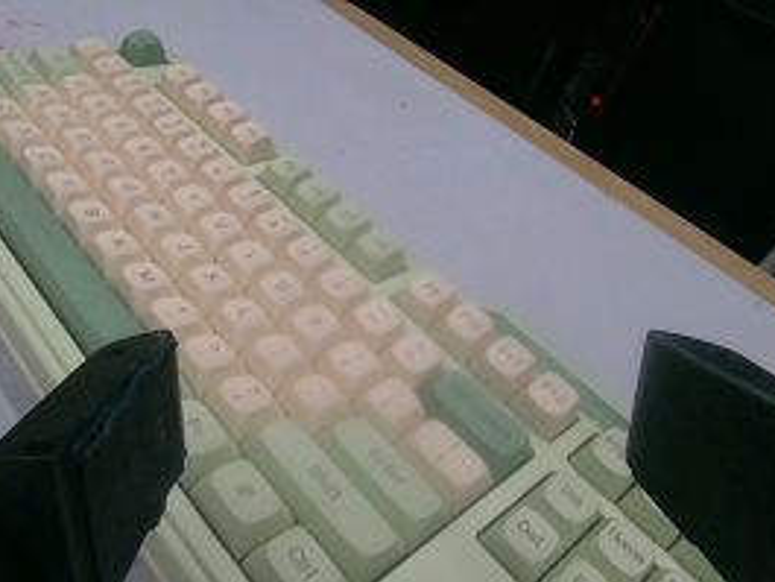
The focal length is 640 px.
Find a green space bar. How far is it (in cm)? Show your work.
Location: (100, 323)
Opposite edges: (18, 260), (60, 228)
Size in the image = √((60 - 18)² + (260 - 228)²) = 53 px
Real size ≈ 1.7 cm
Distance from the camera = focal length · real size / size in the image = 640 · 1.7 / 53 = 20.5 cm
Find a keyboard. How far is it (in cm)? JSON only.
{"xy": [413, 548], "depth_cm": 16.7}
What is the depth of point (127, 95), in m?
0.281
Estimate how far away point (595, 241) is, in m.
0.383
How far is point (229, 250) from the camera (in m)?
0.226
